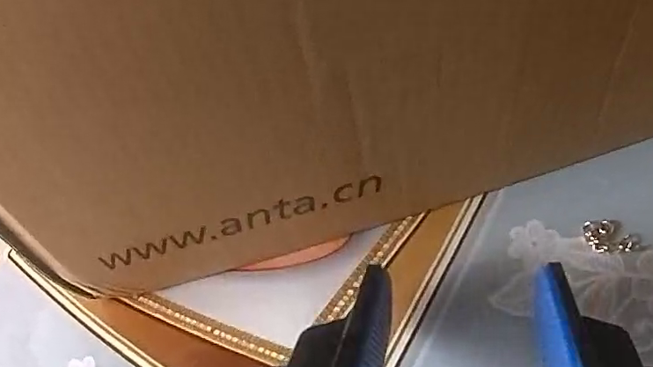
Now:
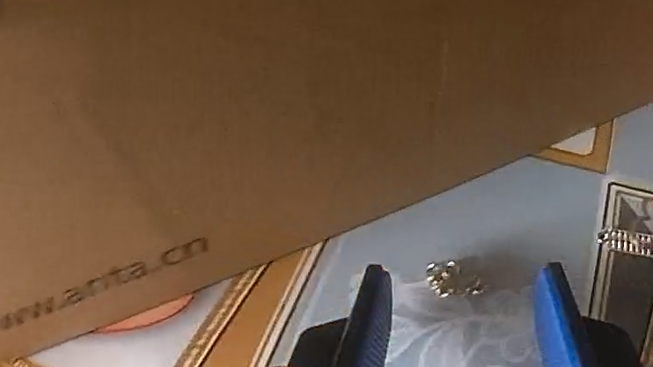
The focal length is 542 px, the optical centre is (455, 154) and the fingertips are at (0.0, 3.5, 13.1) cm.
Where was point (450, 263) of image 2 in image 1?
[605, 222]
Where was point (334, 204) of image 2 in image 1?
[505, 157]
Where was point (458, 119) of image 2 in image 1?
[626, 87]
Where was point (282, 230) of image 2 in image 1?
[455, 177]
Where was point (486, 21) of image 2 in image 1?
out of view
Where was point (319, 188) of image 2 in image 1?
[498, 140]
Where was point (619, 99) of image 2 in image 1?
out of view
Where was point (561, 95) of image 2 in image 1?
out of view
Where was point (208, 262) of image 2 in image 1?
[373, 204]
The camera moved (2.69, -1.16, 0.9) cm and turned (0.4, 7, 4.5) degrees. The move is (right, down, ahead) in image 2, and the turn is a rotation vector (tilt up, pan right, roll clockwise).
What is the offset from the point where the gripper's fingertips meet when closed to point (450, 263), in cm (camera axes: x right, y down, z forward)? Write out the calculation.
Match in image 1: (605, 222)
Lens distortion: small
Without the rotation = (605, 222) rotated by (-0.4, -7, -4.5) degrees = (541, 215)
Shift in x = 541 - 450 = 91 px
Pixels from centre = 541 - 455 = 86 px
Depth = (focal length · move right - pixels from centre · move ahead) / shift = (542 · 2.69 - 86 · 0.9) / 91 = (1457.98 - 77.4) / 91 = 1380.58 / 91 = 15.2 cm
Right of the camera = (x - centre x) · depth / focal length = (450 - 455) · 15.2 / 542 = -0.1 cm
Down from the camera = (y - centre y) · depth / focal length = (263 - 154) · 15.2 / 542 = 3.1 cm
From the fingertips = (right, down, depth) - fingertips = (-0.1, 3.1, 15.2) - (0.0, 3.5, 13.1) = (-0.1, -0.4, 2.1) cm
Between the fingers? no
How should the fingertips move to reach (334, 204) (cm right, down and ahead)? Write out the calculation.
Match in image 1: (505, 157)
Lens distortion: small
Without the rotation = (505, 157) rotated by (-0.4, -7, -4.5) degrees = (439, 159)
Shift in x = 439 - 334 = 105 px
Pixels from centre = 439 - 455 = -16 px
Depth = (focal length · move right - pixels from centre · move ahead) / shift = (542 · 2.69 - (-16) · 0.9) / 105 = (1457.98 - (-14.4)) / 105 = 1472.38 / 105 = 14.0 cm
Right of the camera = (x - centre x) · depth / focal length = (334 - 455) · 14.0 / 542 = -3.1 cm
Down from the camera = (y - centre y) · depth / focal length = (204 - 154) · 14.0 / 542 = 1.3 cm
From the fingertips = (right, down, depth) - fingertips = (-3.1, 1.3, 14.0) - (0.0, 3.5, 13.1) = (-3.1, -2.2, 0.9) cm
Between the fingers? no
